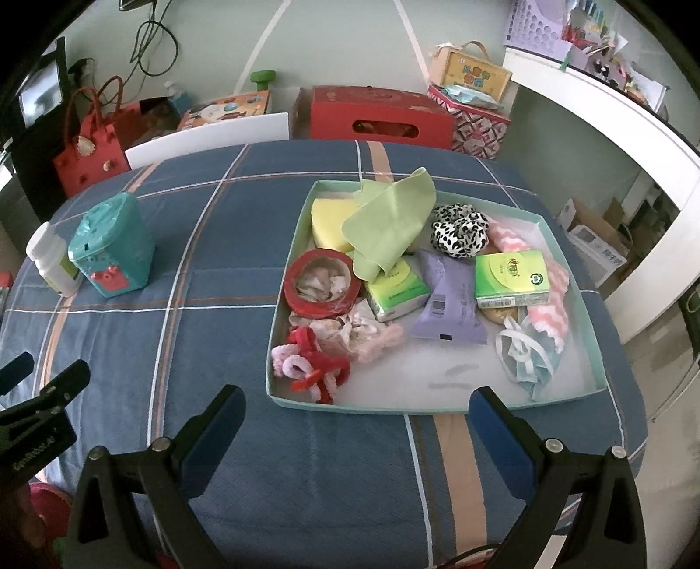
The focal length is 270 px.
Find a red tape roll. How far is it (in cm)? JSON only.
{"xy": [307, 309], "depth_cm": 18.5}
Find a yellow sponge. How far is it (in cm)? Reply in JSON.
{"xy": [329, 212], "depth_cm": 24.0}
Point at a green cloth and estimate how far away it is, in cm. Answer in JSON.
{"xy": [392, 214], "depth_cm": 21.1}
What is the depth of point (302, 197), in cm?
30.4
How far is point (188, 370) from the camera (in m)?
0.18
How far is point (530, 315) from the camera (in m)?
0.19
